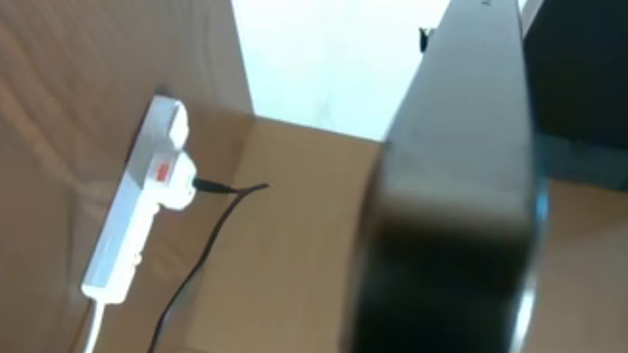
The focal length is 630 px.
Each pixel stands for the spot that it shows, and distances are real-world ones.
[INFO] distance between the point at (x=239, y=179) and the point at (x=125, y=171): 48.0 centimeters
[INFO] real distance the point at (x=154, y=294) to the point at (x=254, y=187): 28.1 centimeters
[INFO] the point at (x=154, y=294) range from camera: 79.6 centimeters
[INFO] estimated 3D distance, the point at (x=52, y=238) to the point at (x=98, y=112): 10.8 centimeters
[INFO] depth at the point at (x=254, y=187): 102.2 centimeters
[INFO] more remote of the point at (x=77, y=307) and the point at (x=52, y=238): the point at (x=77, y=307)
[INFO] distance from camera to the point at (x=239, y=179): 109.0 centimeters
